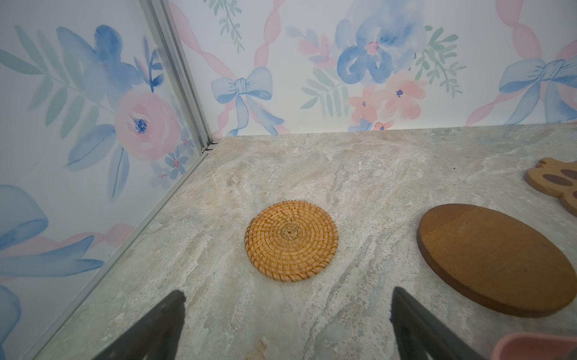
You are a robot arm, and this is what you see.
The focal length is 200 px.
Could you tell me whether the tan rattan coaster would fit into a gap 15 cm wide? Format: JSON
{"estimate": true}

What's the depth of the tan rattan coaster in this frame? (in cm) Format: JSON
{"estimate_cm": 23.2}

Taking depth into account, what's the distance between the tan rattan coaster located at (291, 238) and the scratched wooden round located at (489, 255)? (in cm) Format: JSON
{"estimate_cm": 18.6}

